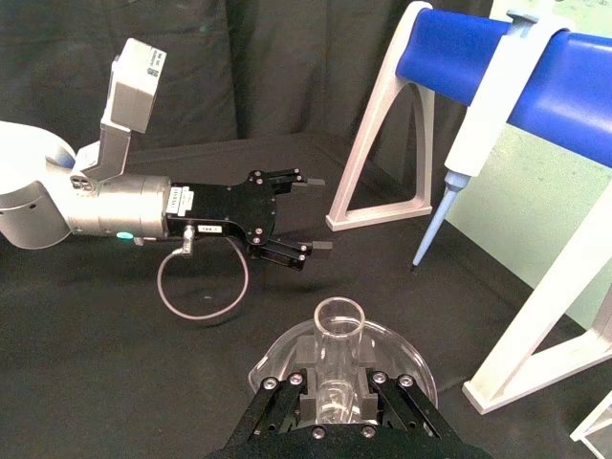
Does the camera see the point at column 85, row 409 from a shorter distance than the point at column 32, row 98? Yes.
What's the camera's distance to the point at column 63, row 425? 28.7 cm.
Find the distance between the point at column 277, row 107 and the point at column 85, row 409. 62.2 cm.
